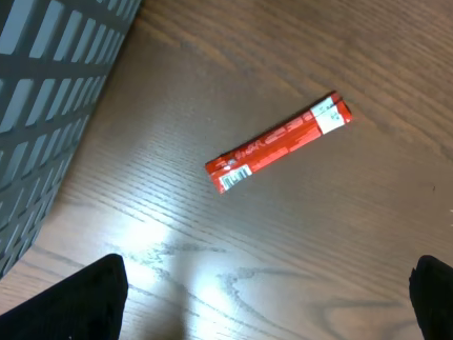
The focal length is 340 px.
If you're looking at the barcode in the image and want to look at the red packet near [328, 115] next, which way do you shift your gaze, right or left?
right
Viewing this photo the right way up, on which side of the barcode does the red packet near [328, 115] appear: right or left?
right
